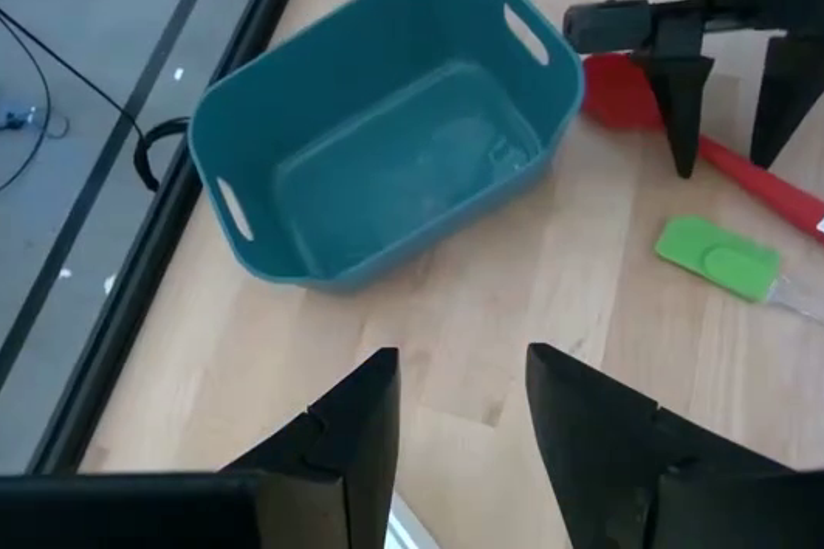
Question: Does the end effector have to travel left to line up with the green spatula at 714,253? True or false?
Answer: False

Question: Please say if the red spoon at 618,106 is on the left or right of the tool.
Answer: Right

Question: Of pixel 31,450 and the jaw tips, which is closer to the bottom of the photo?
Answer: Pixel 31,450

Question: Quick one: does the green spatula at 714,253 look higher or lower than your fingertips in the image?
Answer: Higher

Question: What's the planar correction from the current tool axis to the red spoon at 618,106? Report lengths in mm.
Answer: Right 119 mm, then up 48 mm

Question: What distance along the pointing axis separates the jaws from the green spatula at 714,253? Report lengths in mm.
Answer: 168 mm

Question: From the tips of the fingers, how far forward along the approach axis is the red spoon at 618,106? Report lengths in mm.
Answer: 234 mm

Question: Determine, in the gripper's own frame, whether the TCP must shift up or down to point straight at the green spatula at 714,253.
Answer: Down

